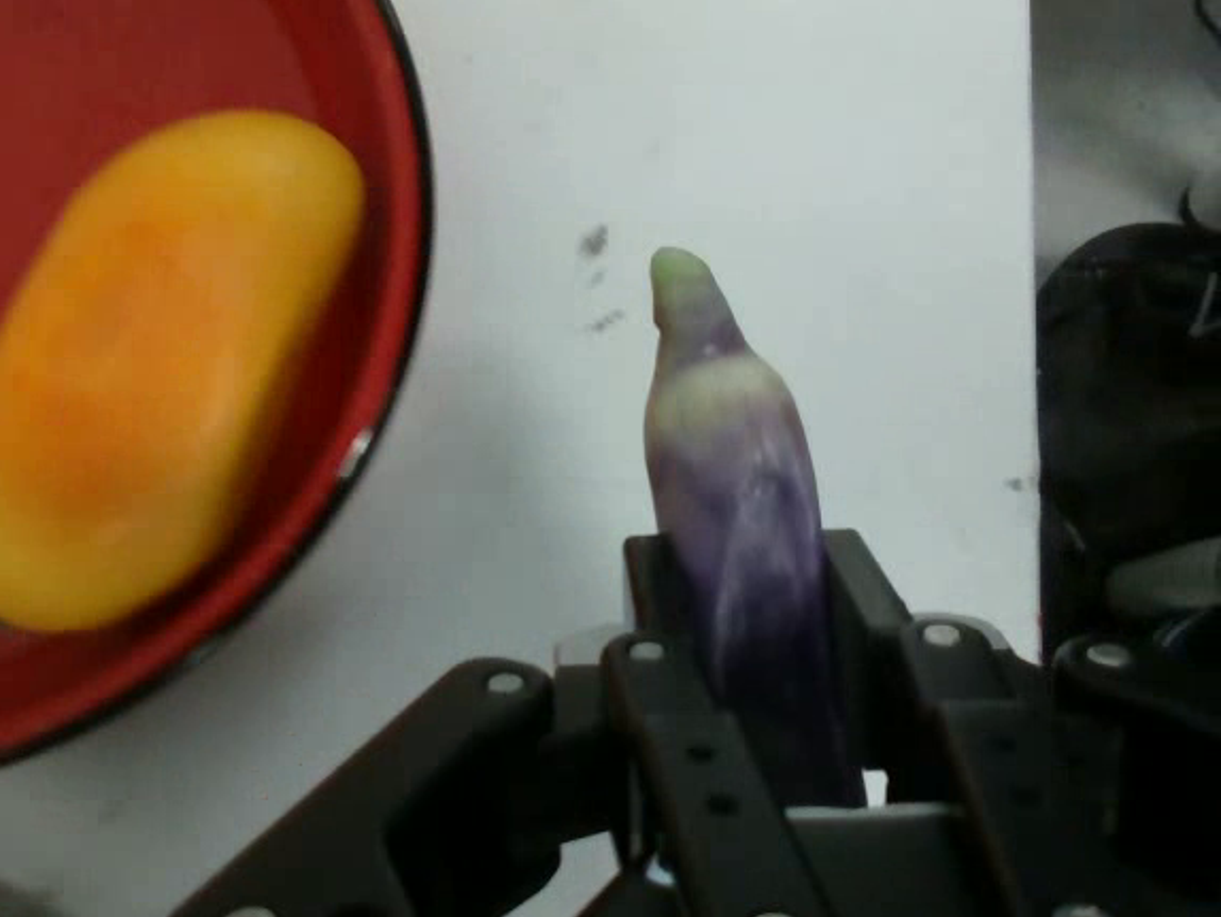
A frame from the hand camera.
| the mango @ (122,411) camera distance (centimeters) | 25.0 |
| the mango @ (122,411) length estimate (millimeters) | 114 |
